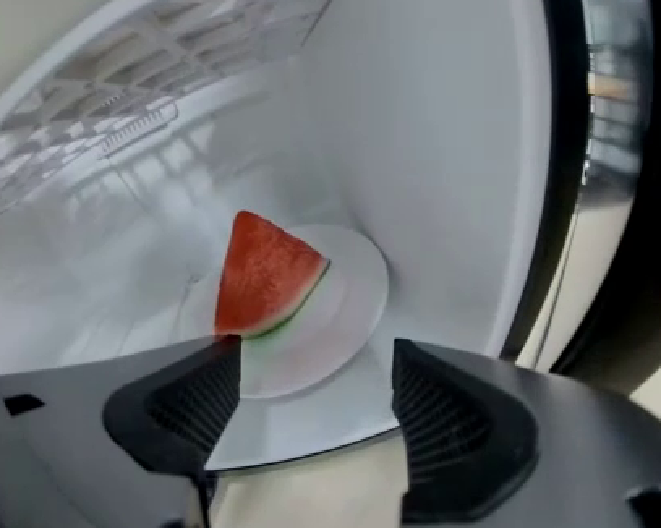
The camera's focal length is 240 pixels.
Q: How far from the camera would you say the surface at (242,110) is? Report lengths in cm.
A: ~18.8 cm
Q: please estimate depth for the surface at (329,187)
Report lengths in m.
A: ~0.244 m
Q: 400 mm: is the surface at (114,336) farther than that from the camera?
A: no
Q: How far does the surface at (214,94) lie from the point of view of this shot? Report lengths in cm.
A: ~17.2 cm
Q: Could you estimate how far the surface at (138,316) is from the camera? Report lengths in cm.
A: ~20.3 cm
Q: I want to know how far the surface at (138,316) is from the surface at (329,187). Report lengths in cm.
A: ~23.4 cm
